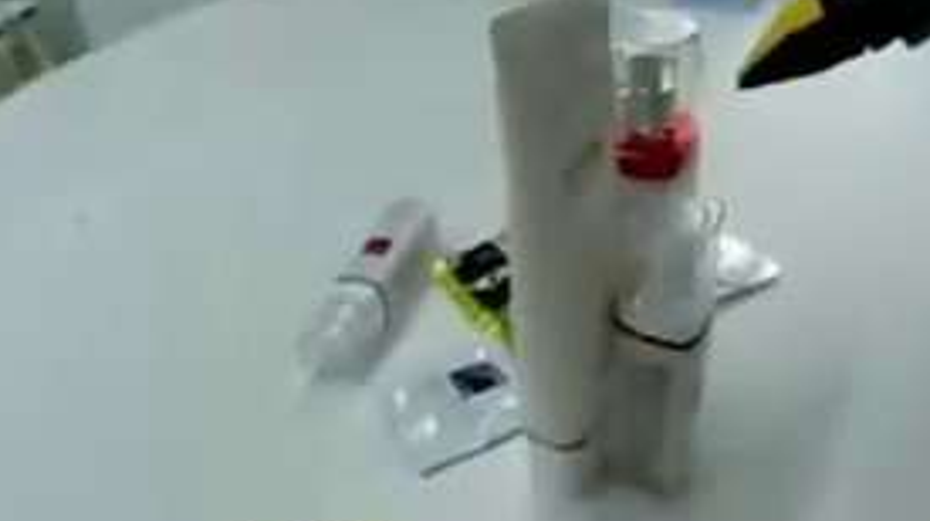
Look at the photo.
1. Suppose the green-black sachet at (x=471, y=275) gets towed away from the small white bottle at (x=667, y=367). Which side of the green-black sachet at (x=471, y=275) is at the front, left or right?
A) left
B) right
A)
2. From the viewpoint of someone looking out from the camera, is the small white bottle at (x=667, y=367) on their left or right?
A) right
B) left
A)
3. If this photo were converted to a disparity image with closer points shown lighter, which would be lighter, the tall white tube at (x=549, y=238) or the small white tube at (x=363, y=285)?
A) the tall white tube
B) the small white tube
A)
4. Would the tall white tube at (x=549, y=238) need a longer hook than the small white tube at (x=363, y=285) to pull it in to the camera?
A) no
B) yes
A)
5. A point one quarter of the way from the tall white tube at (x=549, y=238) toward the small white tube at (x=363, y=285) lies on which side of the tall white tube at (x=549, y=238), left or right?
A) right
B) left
B)
